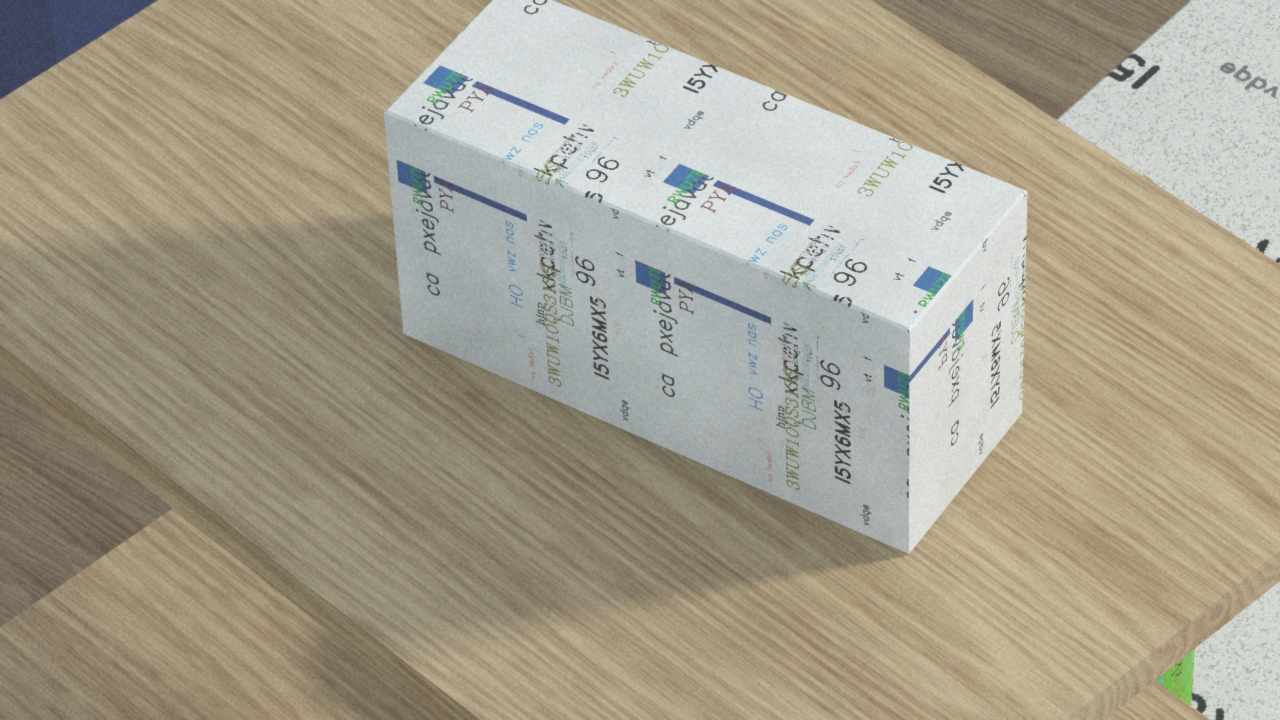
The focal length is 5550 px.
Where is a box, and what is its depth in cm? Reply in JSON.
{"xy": [710, 264], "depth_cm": 157.6}
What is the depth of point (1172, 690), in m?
2.067
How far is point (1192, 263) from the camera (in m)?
1.693
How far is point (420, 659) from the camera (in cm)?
158.9
